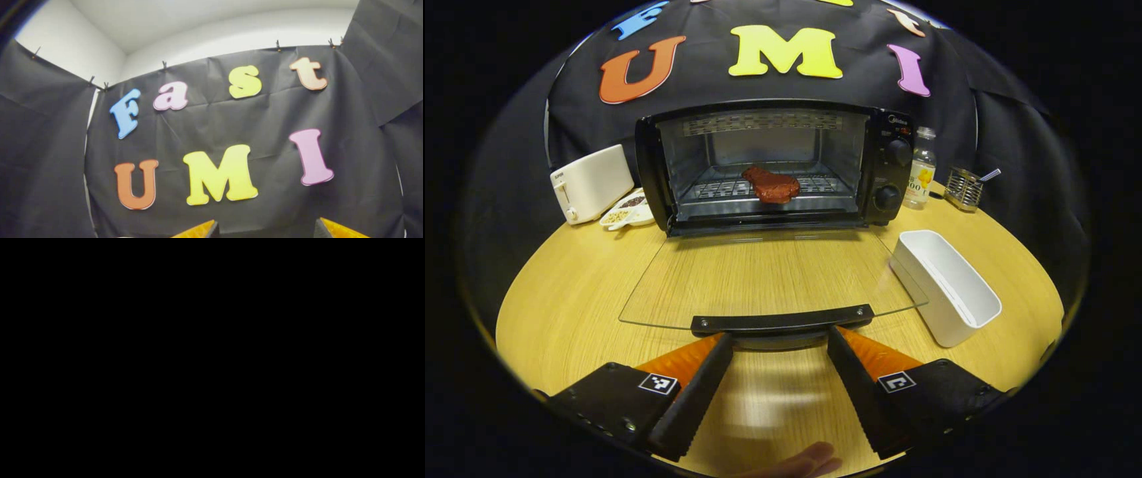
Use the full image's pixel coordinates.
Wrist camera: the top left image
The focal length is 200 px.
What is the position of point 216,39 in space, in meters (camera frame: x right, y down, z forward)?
(-0.007, -0.907, 1.775)

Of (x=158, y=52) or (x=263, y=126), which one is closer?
(x=263, y=126)

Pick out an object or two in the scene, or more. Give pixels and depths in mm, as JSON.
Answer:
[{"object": "white wall", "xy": [249, 30], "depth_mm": 1720}]

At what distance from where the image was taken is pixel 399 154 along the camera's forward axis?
1.657 feet

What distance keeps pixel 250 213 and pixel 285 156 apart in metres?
0.338

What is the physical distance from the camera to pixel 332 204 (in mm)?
628

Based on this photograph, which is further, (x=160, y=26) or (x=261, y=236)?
(x=160, y=26)

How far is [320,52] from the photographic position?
3.328ft

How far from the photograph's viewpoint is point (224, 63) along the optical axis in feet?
3.903

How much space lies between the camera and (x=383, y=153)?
23.53 inches

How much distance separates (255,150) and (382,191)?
2.148 ft

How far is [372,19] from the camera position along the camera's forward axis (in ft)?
1.833

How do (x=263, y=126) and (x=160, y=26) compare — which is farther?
(x=160, y=26)

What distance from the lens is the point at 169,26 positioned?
78.64 inches

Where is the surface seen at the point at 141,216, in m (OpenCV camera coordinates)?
(-0.421, 0.553, 0.859)

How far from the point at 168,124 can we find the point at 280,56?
82.5 cm

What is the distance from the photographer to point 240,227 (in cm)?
71.8

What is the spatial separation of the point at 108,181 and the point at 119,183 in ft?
0.313
